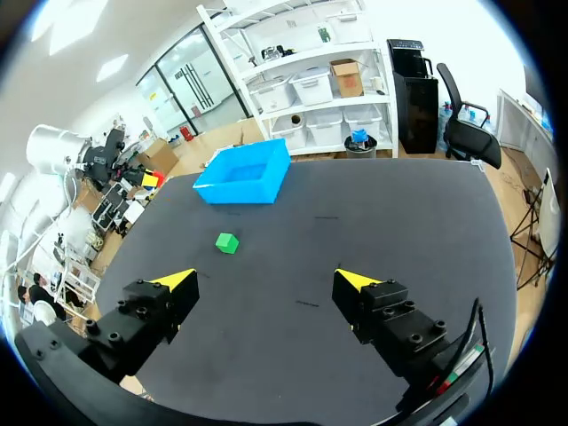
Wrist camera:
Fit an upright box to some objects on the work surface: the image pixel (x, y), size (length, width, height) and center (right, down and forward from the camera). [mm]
green cube: [225, 242], [35, 35, 27], [-109, 65, 360] mm

